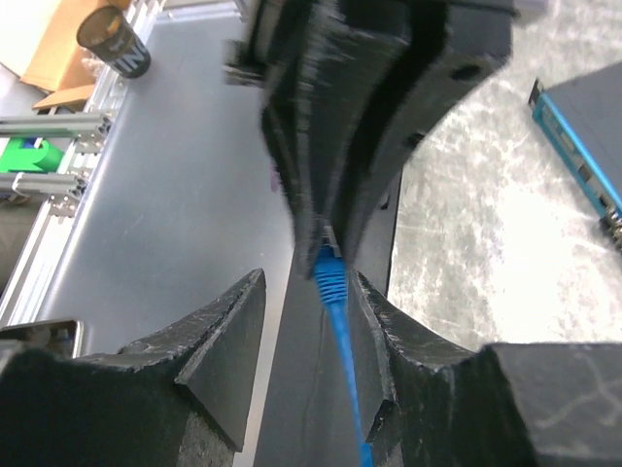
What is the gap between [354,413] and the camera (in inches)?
15.63

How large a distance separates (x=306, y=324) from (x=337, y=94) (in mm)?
366

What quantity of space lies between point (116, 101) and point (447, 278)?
64.3cm

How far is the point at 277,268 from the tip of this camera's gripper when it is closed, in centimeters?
33.5

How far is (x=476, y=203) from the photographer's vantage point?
444 millimetres

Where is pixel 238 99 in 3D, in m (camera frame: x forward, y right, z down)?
(0.605, -0.126, -0.209)

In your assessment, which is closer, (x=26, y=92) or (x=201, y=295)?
(x=201, y=295)

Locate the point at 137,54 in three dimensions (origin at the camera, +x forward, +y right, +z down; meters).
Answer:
(0.661, -0.315, -0.307)

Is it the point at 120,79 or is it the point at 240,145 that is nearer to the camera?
the point at 240,145

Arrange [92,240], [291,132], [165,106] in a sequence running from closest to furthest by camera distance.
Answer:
[291,132]
[92,240]
[165,106]

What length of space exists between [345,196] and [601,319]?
14.03 inches

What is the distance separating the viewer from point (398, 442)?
0.066 meters

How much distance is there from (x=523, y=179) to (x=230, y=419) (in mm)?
443

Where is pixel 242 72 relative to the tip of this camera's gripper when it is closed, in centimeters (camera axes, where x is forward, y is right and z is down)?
(0.9, -2.6, -8.5)

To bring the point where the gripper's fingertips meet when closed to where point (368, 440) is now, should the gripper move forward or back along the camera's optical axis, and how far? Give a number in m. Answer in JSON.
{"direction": "back", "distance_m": 0.060}

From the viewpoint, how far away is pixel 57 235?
61.3cm

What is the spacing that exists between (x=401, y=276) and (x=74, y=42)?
1.060 meters

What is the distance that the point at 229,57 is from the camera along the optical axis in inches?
6.25

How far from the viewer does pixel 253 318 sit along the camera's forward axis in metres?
0.125

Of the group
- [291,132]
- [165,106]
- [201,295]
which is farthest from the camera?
[165,106]

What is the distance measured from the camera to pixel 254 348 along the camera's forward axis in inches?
5.04

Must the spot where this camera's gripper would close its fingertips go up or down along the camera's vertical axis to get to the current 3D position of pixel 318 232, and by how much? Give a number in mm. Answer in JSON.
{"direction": "up", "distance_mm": 18}

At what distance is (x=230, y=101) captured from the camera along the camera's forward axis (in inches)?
23.93

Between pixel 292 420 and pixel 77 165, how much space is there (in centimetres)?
56.4

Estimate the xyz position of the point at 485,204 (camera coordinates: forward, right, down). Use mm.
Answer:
(441, 193, -31)

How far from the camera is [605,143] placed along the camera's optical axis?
1.266 ft
